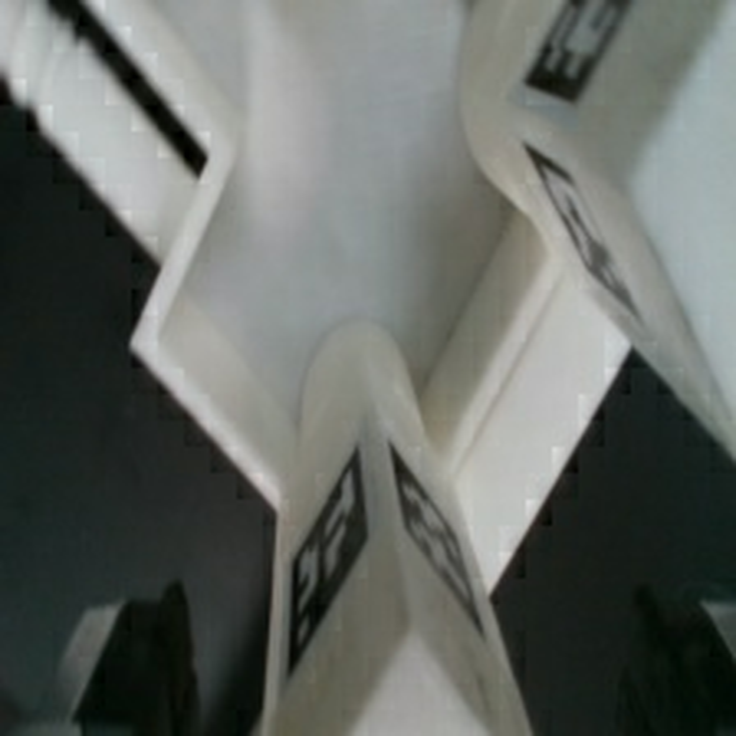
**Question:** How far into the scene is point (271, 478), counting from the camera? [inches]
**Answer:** 5.0

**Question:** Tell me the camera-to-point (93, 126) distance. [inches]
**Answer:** 4.6

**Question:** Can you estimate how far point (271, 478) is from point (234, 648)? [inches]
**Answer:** 2.2

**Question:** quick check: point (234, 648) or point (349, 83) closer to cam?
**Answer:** point (349, 83)

